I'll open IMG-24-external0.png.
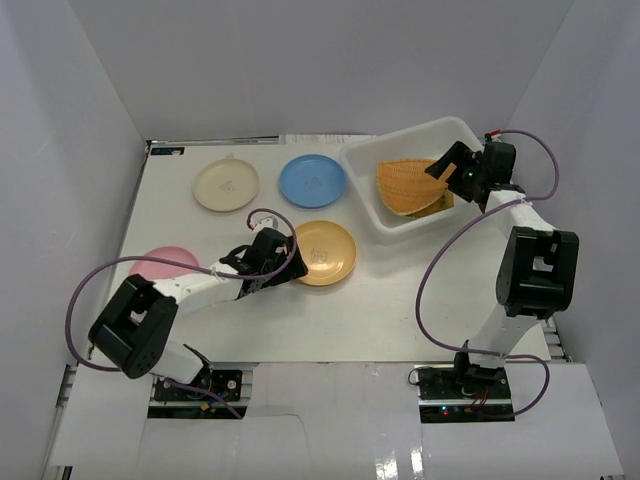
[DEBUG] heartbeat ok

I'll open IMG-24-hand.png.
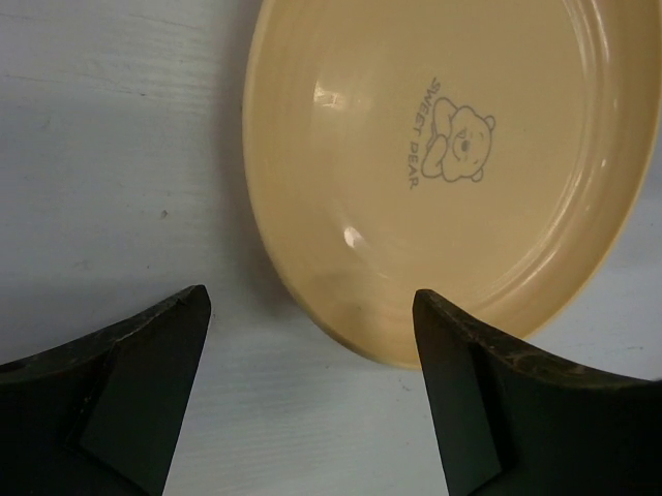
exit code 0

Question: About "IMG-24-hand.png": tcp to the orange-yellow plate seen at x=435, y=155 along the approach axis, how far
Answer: 2.4 inches

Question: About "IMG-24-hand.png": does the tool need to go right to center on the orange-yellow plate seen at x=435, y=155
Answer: yes

